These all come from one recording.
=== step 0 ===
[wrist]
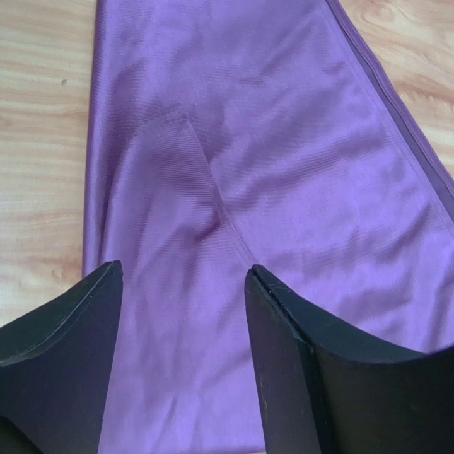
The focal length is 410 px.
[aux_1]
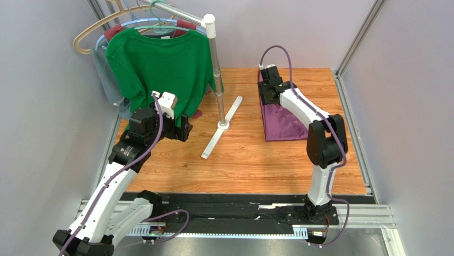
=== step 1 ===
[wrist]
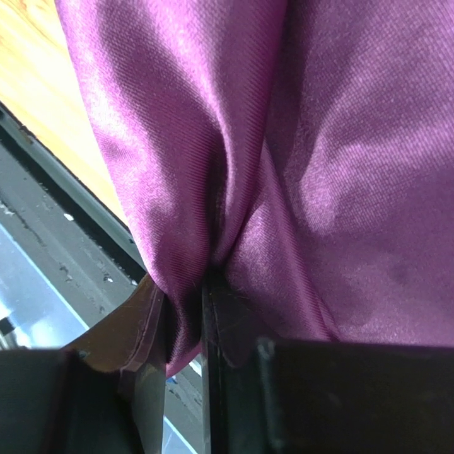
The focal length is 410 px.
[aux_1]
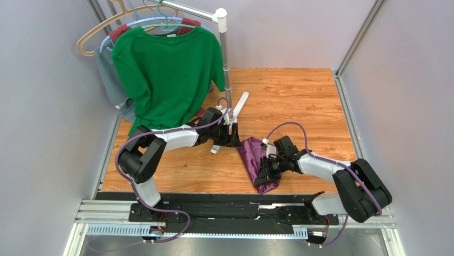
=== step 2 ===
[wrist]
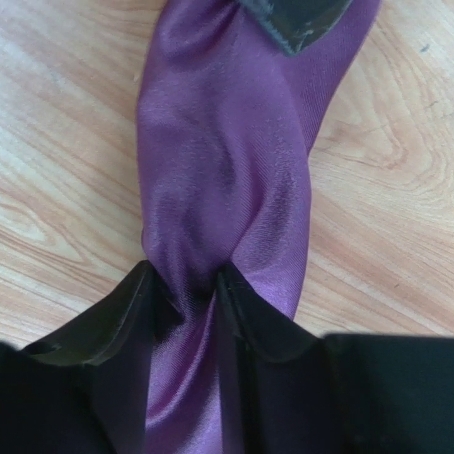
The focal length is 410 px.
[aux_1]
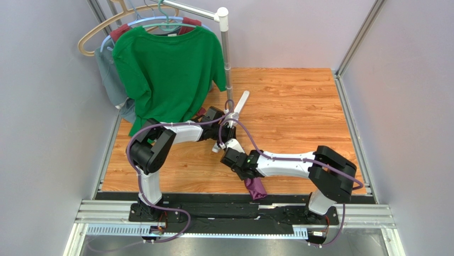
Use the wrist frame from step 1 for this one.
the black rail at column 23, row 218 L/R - Left
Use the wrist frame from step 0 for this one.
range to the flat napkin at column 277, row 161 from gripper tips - 14.1 centimetres
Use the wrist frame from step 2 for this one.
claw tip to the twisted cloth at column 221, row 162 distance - 4.4 centimetres
